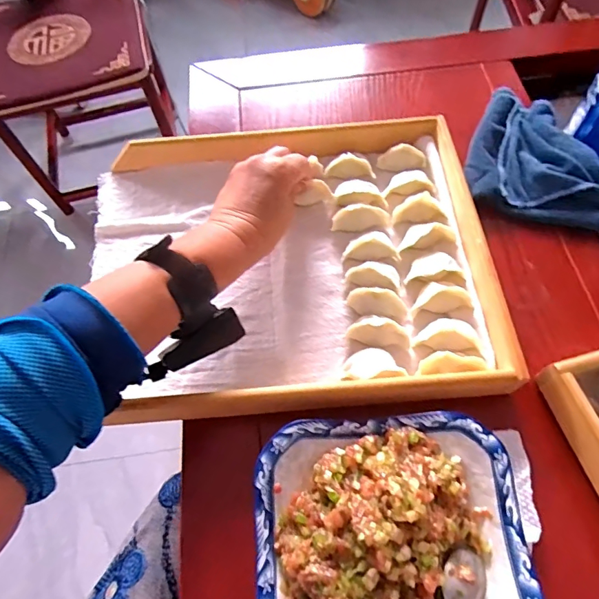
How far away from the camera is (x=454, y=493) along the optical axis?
1.014ft

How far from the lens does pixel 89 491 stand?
1.014m

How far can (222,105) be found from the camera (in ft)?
1.866

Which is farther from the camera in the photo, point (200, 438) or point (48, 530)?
point (48, 530)

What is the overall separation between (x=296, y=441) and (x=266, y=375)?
6.7cm

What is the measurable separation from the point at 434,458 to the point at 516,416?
0.343ft

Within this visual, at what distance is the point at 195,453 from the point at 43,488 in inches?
5.13

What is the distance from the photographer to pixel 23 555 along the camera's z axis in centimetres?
92.8

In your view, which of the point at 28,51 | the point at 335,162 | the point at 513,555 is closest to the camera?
the point at 513,555

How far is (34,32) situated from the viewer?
1.102 meters

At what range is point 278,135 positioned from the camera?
0.470 metres

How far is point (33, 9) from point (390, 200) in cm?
130.9

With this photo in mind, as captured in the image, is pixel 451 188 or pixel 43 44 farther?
pixel 43 44

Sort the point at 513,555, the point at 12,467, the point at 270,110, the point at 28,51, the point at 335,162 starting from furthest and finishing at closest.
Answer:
the point at 28,51
the point at 270,110
the point at 335,162
the point at 513,555
the point at 12,467

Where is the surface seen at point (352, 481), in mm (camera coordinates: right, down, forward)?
(38, 129, 313)

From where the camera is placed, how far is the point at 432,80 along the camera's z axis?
22.72 inches

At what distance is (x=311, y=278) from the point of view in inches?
16.96

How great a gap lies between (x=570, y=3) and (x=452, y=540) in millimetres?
1121

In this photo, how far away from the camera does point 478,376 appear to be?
0.349 m

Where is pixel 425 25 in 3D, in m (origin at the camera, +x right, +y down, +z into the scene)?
(0.542, -1.180, 1.903)

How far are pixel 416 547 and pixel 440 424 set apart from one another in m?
0.088

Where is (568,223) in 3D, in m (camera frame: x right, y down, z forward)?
(0.275, -0.078, 0.451)
